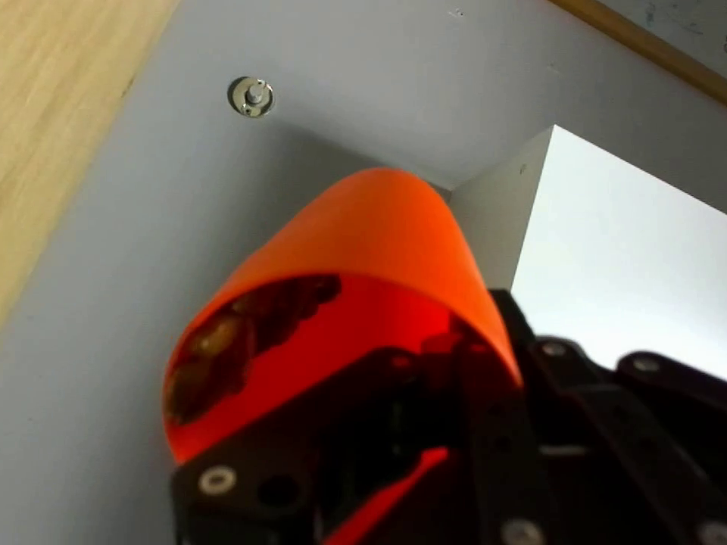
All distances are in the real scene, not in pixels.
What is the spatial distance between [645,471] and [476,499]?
1.08 inches

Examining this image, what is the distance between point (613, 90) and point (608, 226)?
0.65 m

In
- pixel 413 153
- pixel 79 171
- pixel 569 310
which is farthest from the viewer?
pixel 413 153

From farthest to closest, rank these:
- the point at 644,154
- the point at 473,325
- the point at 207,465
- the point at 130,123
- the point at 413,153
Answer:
the point at 644,154
the point at 413,153
the point at 130,123
the point at 473,325
the point at 207,465

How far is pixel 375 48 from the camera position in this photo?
104.6cm

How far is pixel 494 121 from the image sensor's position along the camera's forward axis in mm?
1136

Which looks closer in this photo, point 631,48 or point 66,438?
point 66,438

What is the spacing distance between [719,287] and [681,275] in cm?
8.5

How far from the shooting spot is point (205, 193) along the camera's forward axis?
0.91 meters

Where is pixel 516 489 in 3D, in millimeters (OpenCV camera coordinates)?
(21, 30, 76)

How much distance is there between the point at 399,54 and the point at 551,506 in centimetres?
109.0

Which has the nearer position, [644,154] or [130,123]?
[130,123]

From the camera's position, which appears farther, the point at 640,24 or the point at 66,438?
the point at 640,24

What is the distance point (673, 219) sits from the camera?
0.84m

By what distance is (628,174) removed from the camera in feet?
2.66

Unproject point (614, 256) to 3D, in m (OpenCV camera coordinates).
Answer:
(0.355, -0.023, 0.782)

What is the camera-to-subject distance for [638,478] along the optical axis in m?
0.08

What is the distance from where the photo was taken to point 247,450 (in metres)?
0.09

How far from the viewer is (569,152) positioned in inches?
30.32

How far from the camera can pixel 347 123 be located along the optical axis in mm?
1011

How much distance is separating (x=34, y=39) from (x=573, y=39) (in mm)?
1203

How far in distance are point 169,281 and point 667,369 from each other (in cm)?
83.9

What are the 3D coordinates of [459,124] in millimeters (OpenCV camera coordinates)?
(190, -294, 1102)
